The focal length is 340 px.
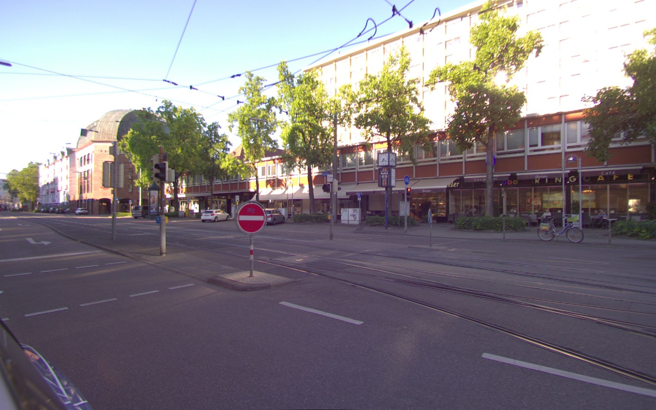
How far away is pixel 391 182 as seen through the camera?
24037 millimetres

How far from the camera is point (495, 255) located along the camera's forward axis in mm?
10979

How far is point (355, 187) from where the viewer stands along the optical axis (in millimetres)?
35952

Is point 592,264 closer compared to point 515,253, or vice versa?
point 592,264

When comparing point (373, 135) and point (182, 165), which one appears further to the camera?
point (182, 165)

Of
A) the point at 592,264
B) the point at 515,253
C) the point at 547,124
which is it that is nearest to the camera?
the point at 592,264

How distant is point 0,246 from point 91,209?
246 feet

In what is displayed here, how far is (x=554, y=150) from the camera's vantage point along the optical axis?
78.2 feet

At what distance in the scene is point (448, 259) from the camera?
32.8 feet

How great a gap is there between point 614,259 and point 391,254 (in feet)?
21.8

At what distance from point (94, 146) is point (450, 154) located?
7875 centimetres

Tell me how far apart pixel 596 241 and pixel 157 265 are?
19061 millimetres

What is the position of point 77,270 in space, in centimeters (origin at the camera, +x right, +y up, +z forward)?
(-635, -167, 882)

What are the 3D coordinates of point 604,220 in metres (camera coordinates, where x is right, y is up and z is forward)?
(18.58, -1.08, 22.48)

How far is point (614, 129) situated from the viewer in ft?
61.8

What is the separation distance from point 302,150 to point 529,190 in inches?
749

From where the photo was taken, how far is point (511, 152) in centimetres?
2568

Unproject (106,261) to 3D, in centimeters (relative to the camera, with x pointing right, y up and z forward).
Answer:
(-650, -168, 1025)

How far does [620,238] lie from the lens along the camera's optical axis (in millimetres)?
17362

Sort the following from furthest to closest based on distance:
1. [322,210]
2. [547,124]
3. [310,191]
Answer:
[322,210]
[310,191]
[547,124]

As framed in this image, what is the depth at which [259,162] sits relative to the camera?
137ft

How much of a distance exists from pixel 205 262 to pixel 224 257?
0.86 m

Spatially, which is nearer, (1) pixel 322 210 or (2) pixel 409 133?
(2) pixel 409 133
